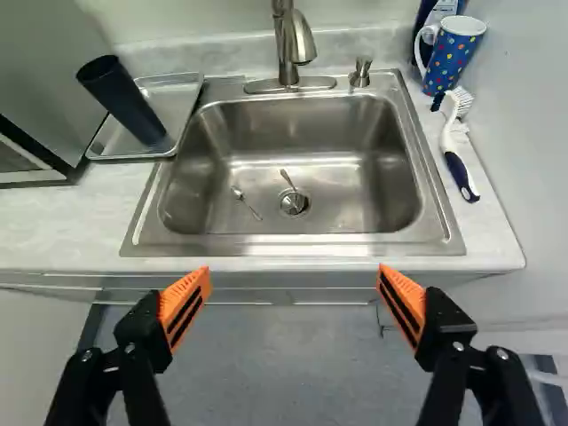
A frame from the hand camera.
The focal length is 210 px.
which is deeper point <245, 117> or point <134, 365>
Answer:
point <245, 117>
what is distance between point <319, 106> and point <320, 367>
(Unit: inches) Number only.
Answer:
43.5
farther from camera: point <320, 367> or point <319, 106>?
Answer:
point <320, 367>
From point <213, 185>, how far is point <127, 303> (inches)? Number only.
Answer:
34.3
